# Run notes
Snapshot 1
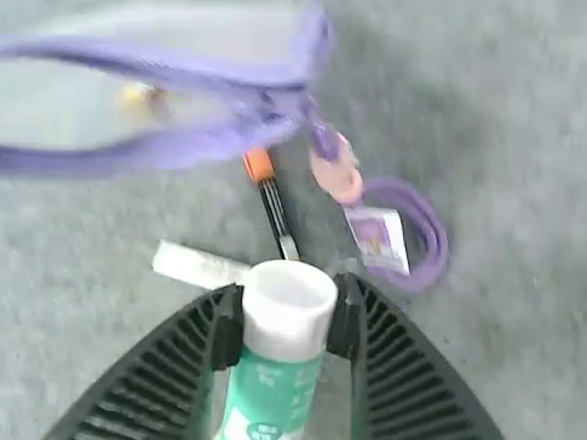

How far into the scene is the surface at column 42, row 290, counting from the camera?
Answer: approximately 33.9 centimetres
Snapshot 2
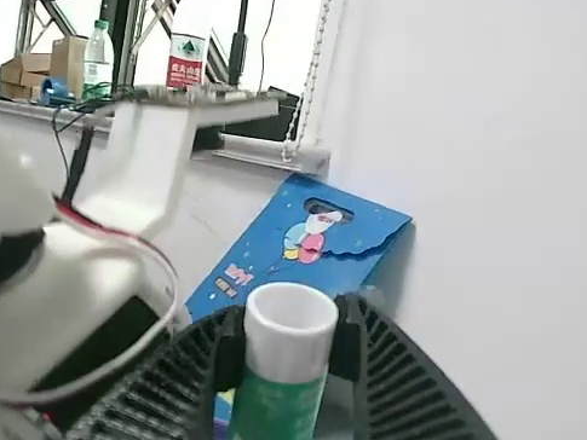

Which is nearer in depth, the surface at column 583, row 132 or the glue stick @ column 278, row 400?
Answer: the glue stick @ column 278, row 400
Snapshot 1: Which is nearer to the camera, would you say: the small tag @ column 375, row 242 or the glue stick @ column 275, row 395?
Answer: the glue stick
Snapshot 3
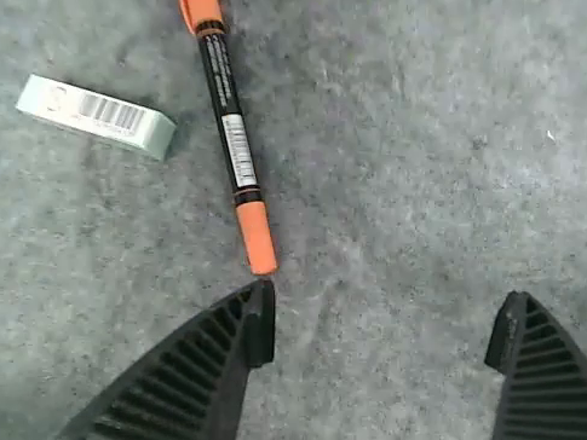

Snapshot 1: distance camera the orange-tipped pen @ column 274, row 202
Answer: approximately 30.2 centimetres
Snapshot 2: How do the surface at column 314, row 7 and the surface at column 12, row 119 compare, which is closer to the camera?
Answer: the surface at column 314, row 7
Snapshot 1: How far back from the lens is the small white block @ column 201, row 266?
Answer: approximately 29.7 centimetres
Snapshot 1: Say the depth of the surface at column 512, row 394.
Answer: approximately 24.9 centimetres
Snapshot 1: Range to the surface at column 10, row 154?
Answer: approximately 17.3 centimetres
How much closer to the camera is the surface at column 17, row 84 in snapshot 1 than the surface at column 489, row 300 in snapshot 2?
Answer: 7.7 centimetres
